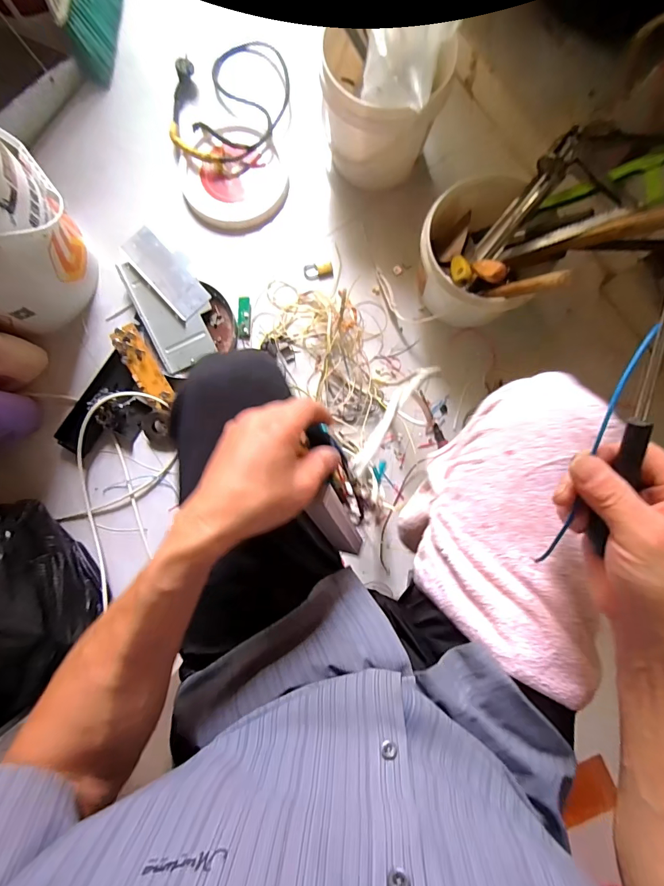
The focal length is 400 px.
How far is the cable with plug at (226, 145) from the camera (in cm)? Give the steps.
Endpoints: (250, 41), (250, 166)
Real size: about 26.1 cm
Size in pixels = 166 - 41 = 125 px
Depth = focal length * real size / size in pixels = 400 * 26.1 / 125 = 83.5 cm
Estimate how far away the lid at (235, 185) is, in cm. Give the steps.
Endpoints: (181, 188), (289, 188)
Real size: about 22.7 cm
Size in pixels = 289 - 181 = 108 px
Depth = focal length * real size / size in pixels = 400 * 22.7 / 108 = 84.1 cm
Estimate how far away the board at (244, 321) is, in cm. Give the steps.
Endpoints: (244, 296), (243, 341)
Real size: about 9.0 cm
Size in pixels = sqrt((244 - 243)^2 + (341 - 296)^2) = 45 px
Depth = focal length * real size / size in pixels = 400 * 9.0 / 45 = 80.0 cm
